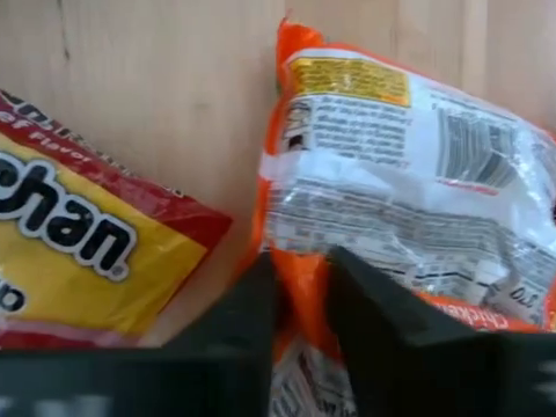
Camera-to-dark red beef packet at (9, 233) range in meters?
Its depth is about 0.089 m.
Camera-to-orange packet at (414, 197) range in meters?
Its depth is about 0.114 m.
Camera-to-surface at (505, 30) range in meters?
Its depth is about 0.171 m.
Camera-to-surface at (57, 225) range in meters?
Its depth is about 0.092 m.
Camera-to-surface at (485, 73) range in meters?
Its depth is about 0.169 m.
